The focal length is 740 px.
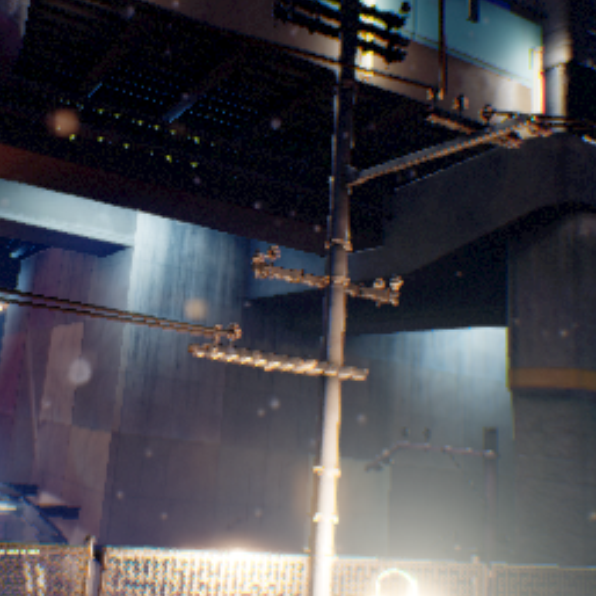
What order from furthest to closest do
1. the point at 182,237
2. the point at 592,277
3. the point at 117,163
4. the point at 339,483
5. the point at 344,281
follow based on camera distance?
the point at 339,483
the point at 182,237
the point at 592,277
the point at 117,163
the point at 344,281

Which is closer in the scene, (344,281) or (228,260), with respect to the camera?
(344,281)

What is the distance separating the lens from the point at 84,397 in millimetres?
20474

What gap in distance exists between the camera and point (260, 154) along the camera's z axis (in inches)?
597

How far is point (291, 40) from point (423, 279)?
22.3 ft

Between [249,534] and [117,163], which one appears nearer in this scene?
[117,163]

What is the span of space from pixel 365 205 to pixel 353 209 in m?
0.28

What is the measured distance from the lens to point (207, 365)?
20524 mm

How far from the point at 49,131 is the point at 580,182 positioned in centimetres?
957

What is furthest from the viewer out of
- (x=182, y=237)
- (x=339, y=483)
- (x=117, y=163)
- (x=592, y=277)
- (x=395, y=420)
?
(x=395, y=420)

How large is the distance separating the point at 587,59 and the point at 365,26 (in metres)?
8.05

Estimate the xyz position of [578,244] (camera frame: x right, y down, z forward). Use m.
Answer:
(4.75, -1.03, 14.47)

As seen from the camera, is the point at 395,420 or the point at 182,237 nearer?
the point at 182,237

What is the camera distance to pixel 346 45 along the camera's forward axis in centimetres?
841

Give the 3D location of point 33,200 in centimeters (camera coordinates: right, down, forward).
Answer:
(-675, -248, 1786)

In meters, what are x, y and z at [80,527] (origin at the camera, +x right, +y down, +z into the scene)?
(-5.76, 5.96, 19.20)

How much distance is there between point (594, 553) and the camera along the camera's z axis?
13.7 meters

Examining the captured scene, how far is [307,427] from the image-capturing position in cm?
2235

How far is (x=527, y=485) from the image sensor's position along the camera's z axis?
47.6 ft

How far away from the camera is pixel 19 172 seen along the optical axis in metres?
13.7

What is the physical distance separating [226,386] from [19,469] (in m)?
8.62

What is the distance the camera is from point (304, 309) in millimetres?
21651

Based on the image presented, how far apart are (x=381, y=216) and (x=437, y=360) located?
9.77 m
